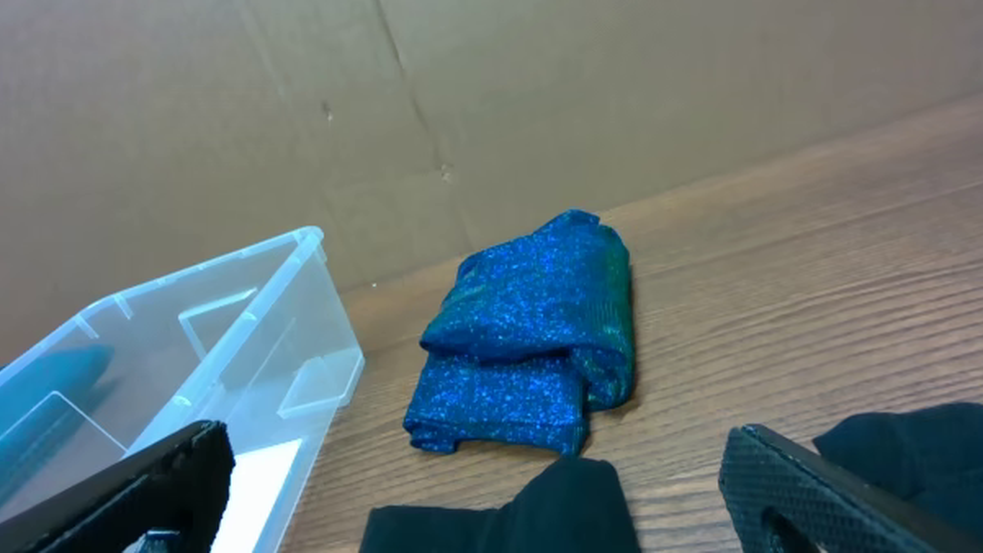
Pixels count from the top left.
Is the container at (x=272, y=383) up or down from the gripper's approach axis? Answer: Down.
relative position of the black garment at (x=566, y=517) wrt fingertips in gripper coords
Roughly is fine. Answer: 2 inches right, 6 inches down, 5 inches forward.
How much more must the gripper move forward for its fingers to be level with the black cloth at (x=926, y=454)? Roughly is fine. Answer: Around 4 inches.
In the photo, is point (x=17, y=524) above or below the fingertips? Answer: Below.
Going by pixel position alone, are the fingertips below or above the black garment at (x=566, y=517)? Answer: Above.
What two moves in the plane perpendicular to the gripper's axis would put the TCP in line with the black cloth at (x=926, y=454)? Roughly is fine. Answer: 8 inches right, 4 inches down.
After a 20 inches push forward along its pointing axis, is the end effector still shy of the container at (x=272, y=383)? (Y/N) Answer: N.
